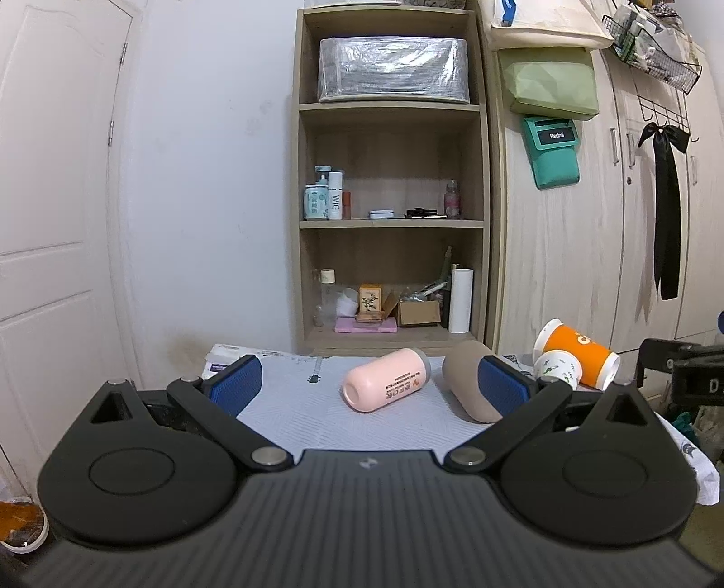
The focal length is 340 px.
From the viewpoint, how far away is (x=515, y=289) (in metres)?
0.77

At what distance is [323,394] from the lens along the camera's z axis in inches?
17.70

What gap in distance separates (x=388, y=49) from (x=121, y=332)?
4.688ft

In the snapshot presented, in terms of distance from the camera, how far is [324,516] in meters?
0.04

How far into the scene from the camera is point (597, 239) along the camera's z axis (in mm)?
735

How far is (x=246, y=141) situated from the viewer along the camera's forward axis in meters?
1.11

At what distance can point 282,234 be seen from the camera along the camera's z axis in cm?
116.5

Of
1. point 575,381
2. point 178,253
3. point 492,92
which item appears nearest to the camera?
point 575,381

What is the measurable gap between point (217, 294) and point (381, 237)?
66.5 centimetres

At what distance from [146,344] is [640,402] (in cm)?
161.1

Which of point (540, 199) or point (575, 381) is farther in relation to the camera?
point (540, 199)

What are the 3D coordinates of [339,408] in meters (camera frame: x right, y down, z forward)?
(-0.034, 0.169, 0.418)

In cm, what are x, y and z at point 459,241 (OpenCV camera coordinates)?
(29.0, -11.6, 101.6)

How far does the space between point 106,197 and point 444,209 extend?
51.07 inches

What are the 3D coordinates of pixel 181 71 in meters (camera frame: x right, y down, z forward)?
(-0.756, -0.851, 1.037)

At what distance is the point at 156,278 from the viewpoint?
1.20 m

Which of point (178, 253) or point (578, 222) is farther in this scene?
point (178, 253)

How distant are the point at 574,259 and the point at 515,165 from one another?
0.29 meters

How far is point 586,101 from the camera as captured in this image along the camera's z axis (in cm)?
56.8

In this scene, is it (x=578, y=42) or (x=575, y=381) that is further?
(x=578, y=42)

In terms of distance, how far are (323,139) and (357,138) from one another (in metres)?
0.11

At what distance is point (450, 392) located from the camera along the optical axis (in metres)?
0.45

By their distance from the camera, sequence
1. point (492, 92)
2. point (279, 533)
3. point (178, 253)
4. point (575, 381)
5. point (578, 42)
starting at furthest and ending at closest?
point (178, 253)
point (492, 92)
point (578, 42)
point (575, 381)
point (279, 533)
